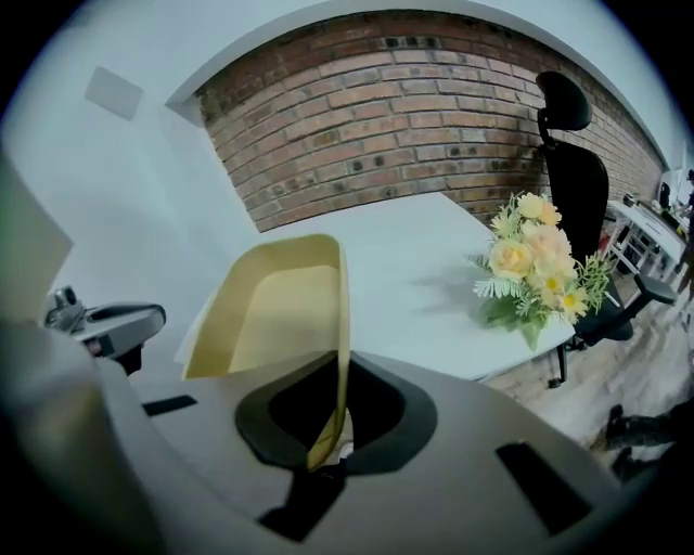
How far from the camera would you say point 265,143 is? 46.7 cm
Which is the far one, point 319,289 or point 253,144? point 253,144
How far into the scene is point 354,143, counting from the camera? 47.2 cm
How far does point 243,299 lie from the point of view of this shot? 16.0 cm
